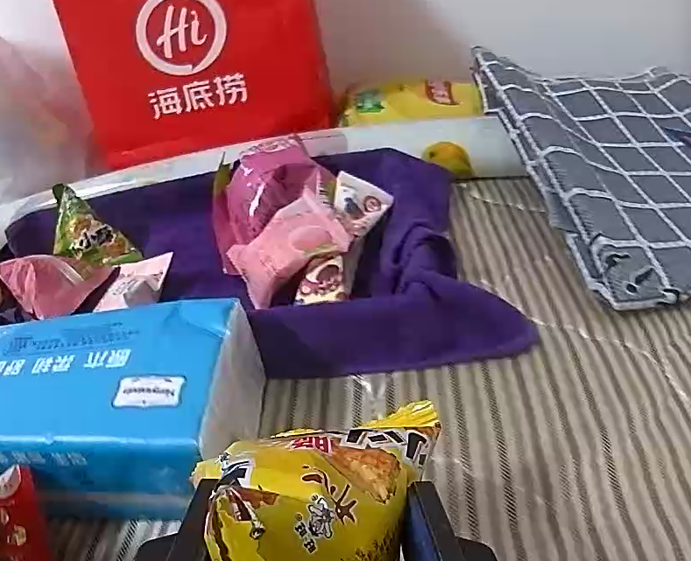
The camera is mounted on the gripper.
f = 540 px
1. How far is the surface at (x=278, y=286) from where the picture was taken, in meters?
0.297 m
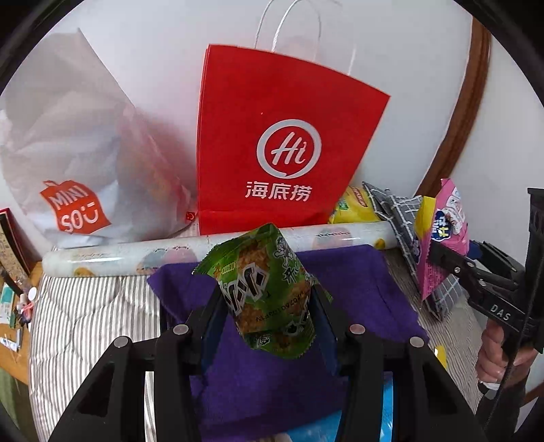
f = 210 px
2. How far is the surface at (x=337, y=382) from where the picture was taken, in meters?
0.196 m
